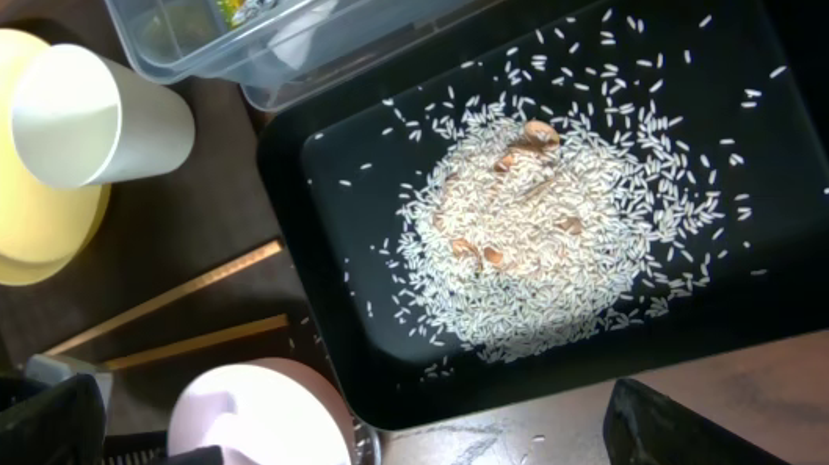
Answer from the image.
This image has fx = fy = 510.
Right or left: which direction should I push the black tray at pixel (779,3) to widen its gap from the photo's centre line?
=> right
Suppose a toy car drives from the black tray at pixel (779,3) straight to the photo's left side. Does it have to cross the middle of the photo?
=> yes
